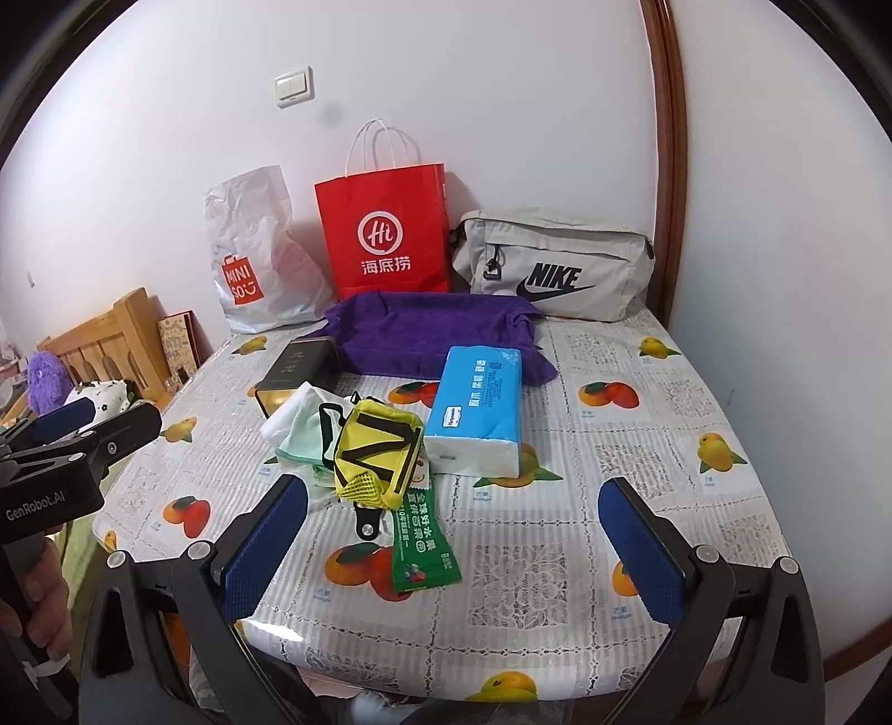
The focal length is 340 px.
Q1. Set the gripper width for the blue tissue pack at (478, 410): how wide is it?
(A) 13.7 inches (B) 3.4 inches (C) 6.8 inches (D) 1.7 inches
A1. (B)

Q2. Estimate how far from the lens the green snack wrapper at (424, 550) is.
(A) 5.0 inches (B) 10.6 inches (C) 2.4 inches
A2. (B)

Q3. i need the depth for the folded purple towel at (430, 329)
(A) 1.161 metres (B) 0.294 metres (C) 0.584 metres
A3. (C)

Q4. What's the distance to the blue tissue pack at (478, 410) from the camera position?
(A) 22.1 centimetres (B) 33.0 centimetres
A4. (B)

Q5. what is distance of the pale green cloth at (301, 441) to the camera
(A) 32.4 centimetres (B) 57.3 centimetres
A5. (A)

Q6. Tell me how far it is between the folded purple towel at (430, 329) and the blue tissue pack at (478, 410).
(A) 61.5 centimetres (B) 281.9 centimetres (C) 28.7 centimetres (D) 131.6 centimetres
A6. (C)

